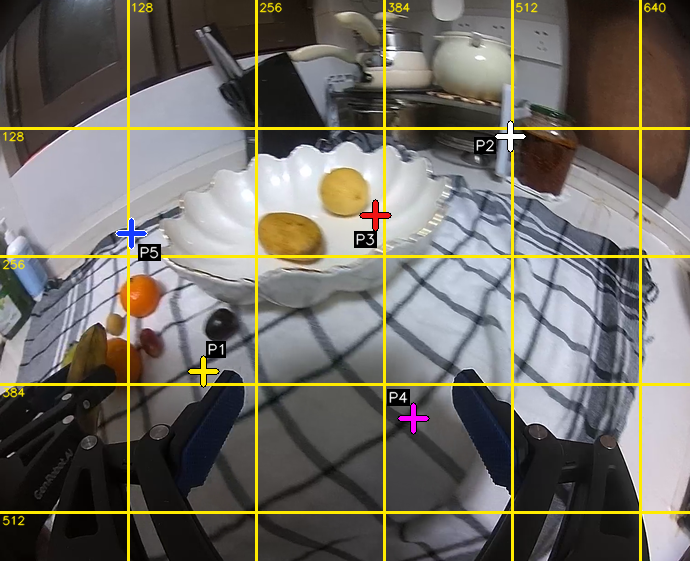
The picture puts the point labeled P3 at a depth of 32.1 cm.
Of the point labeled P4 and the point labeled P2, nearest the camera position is the point labeled P4.
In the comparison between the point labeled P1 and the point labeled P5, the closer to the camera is the point labeled P1.
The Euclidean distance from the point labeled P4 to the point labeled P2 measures 42.0 cm.
